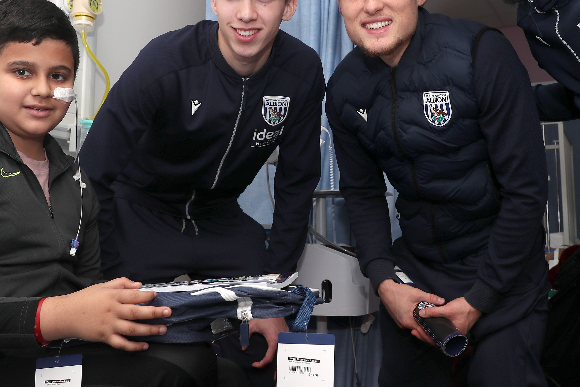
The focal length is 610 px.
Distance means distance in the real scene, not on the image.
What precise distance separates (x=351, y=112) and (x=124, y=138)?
1.77 ft

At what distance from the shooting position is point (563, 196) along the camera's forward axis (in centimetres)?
404

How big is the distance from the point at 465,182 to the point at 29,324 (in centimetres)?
90

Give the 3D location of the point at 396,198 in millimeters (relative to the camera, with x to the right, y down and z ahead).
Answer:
(318, 14, 1807)

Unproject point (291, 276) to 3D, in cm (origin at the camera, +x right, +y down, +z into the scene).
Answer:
(0, 13, 101)

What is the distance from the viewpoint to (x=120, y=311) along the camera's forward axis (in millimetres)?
845

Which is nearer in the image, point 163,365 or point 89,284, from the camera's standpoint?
point 163,365

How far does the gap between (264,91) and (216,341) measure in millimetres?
674

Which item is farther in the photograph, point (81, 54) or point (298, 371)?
point (81, 54)

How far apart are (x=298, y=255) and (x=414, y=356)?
38cm

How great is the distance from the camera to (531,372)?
4.31 ft

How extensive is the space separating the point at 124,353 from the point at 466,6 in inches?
174

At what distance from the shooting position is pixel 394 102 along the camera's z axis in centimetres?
135

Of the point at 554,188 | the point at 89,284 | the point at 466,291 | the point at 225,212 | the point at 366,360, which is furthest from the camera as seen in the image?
the point at 554,188

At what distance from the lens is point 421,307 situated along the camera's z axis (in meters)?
1.32

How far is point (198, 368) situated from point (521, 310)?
0.73 m

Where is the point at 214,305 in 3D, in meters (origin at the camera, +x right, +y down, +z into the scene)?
(-0.11, 0.16, 0.90)

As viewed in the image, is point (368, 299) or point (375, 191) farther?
point (368, 299)

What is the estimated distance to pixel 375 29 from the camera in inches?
52.2

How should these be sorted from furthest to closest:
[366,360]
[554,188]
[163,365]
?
1. [554,188]
2. [366,360]
3. [163,365]

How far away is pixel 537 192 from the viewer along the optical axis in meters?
1.27

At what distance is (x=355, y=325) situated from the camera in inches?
83.1

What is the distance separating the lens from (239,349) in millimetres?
1568
